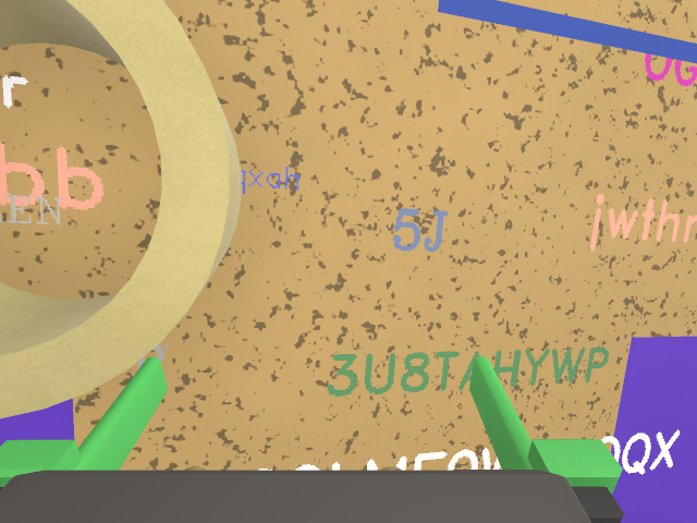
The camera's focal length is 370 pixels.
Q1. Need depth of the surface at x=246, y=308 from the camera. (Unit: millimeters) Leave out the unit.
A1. 132

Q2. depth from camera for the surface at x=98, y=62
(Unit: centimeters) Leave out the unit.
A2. 11.1

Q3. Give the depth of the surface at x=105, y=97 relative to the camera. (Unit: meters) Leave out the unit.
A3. 0.113

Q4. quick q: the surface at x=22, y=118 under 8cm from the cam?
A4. No

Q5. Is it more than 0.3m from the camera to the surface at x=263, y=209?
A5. No

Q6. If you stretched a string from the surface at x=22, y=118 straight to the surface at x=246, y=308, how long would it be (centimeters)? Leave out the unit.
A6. 8.6

